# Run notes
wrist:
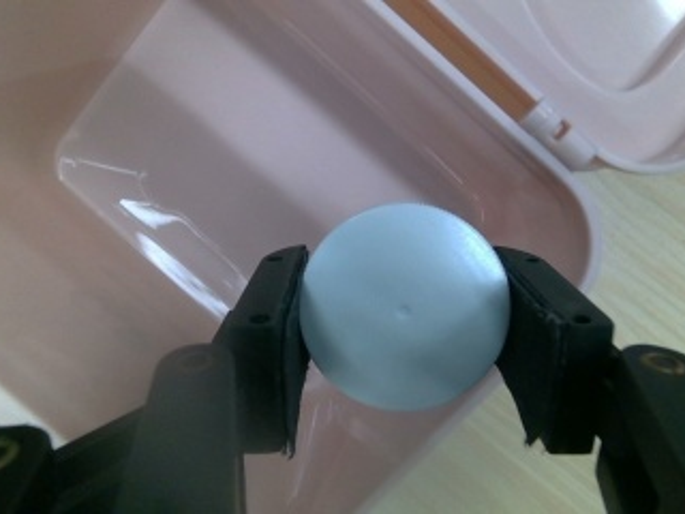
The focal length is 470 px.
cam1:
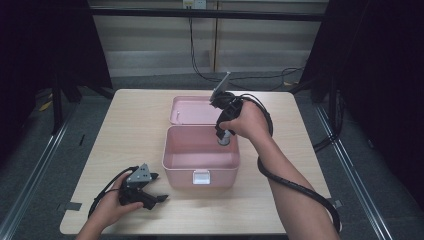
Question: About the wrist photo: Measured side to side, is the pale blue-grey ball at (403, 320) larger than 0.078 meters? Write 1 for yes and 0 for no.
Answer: 0

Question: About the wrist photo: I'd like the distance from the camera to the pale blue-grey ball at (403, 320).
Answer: about 0.084 meters

